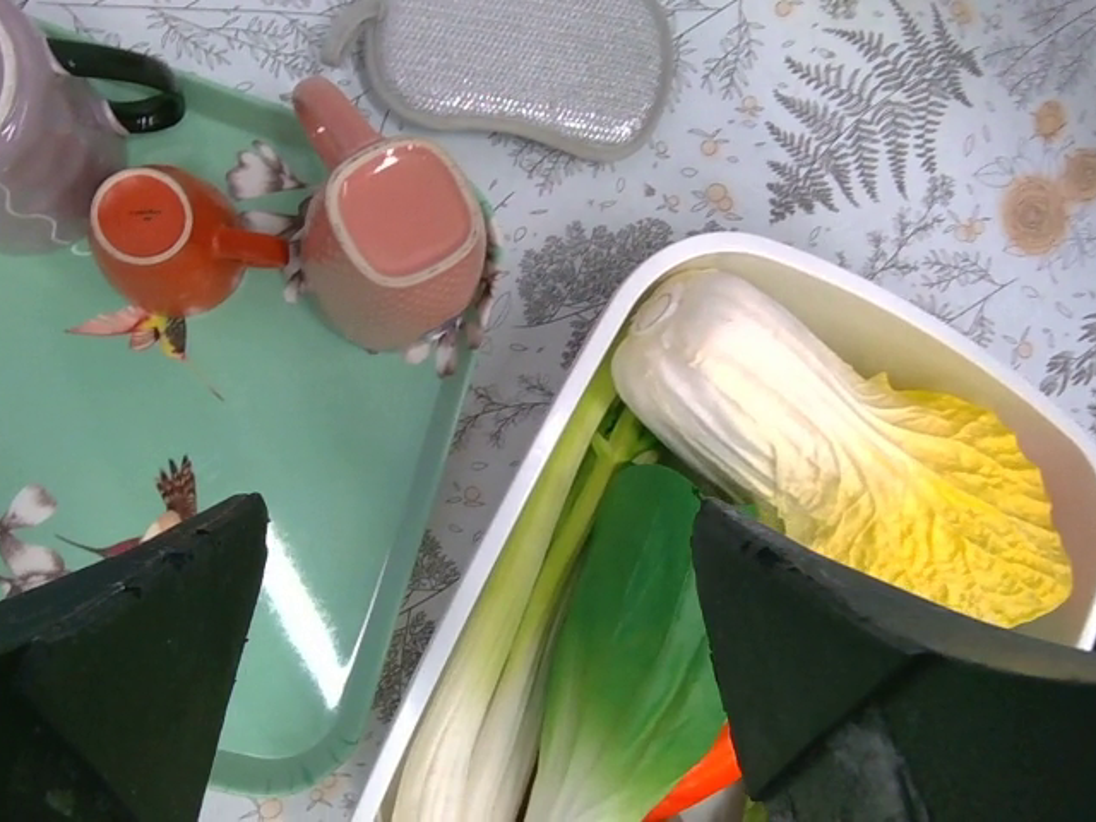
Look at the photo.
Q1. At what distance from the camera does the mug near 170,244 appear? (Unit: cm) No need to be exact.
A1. 29 cm.

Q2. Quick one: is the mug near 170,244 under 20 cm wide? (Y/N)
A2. Y.

